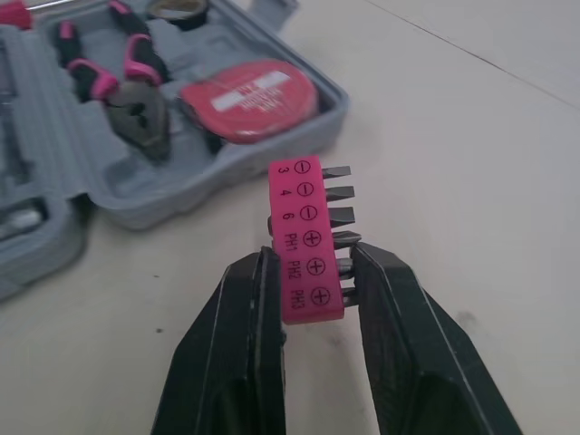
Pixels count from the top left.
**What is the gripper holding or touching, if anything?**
a pink screwdriver bit holder

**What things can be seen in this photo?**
gripper fingers, pink bit holder with bits, grey tool case, pliers, red tape measure, pale table

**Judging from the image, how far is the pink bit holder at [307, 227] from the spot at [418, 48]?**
About 19.4 cm apart.

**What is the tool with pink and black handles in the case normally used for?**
gripping, bending or cutting things

